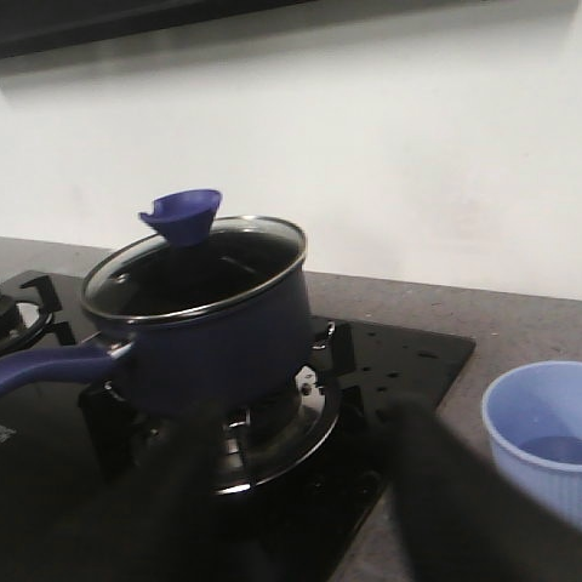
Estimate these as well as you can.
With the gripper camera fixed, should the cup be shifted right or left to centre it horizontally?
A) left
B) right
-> A
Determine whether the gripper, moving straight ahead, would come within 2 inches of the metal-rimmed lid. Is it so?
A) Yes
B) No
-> B
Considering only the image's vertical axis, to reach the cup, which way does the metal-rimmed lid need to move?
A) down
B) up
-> A
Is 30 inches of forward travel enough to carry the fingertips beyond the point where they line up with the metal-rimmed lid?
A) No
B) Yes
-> B
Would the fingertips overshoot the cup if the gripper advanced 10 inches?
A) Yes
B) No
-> A
